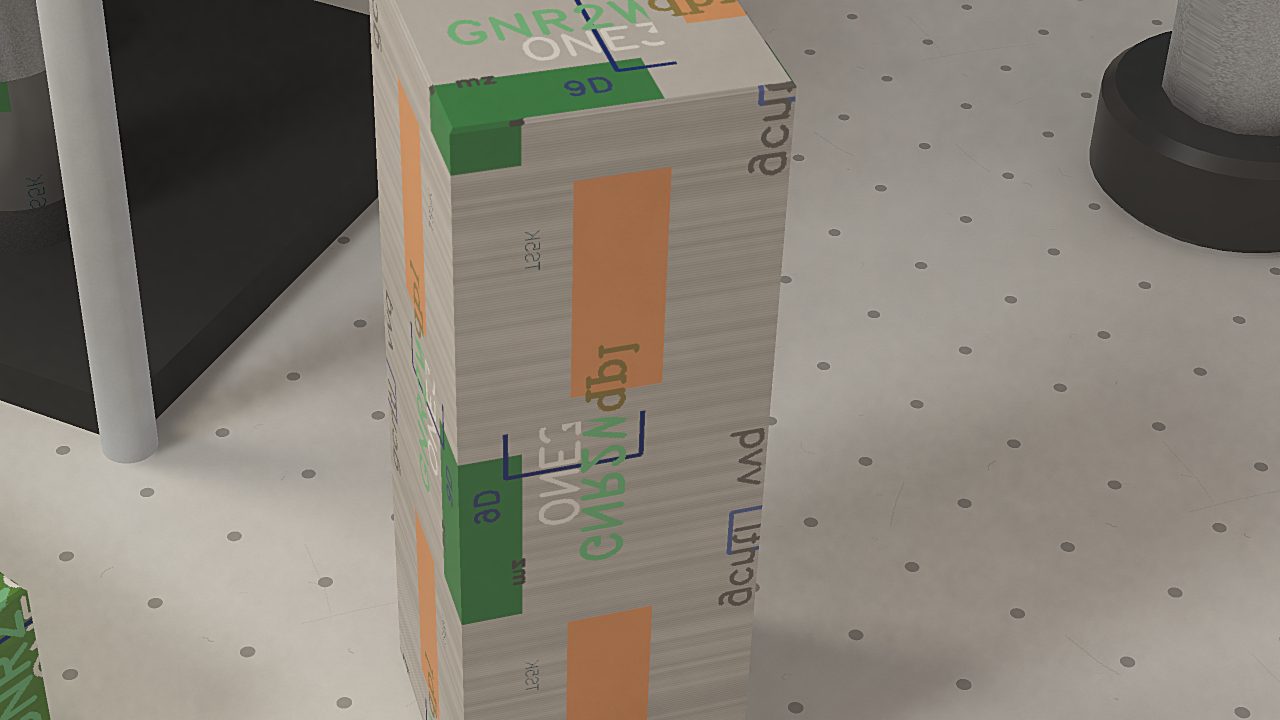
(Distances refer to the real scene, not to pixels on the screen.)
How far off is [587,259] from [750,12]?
1.430 ft

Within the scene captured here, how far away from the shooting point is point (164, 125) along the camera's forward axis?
2.537ft

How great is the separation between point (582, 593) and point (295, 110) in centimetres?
32.1

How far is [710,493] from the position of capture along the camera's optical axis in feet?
1.650

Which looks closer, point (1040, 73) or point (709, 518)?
point (709, 518)

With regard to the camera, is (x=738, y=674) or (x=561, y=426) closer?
(x=561, y=426)

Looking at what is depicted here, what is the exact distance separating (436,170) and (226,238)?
292 mm

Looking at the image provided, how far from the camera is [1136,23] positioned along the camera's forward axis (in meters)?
0.875

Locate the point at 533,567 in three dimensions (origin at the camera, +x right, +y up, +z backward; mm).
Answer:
(-23, -44, -500)

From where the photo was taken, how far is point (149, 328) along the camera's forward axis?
0.687 metres

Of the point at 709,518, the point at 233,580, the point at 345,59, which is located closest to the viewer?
the point at 709,518

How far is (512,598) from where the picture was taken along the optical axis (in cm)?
50.4

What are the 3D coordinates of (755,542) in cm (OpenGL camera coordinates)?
(2.5, -4.0, -51.6)

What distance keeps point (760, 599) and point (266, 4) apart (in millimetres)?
330

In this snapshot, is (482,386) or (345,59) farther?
(345,59)

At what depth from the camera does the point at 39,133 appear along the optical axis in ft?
2.277

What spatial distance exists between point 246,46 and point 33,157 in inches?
5.29

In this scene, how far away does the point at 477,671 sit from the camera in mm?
514

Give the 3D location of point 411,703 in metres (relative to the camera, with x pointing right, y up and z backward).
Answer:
(-0.058, -0.087, -0.593)

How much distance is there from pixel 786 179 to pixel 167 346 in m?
0.280

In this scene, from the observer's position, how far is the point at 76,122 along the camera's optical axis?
592 mm

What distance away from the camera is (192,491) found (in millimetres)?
653

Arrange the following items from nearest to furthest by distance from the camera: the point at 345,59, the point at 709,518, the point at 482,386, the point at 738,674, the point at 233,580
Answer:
the point at 482,386
the point at 709,518
the point at 738,674
the point at 233,580
the point at 345,59
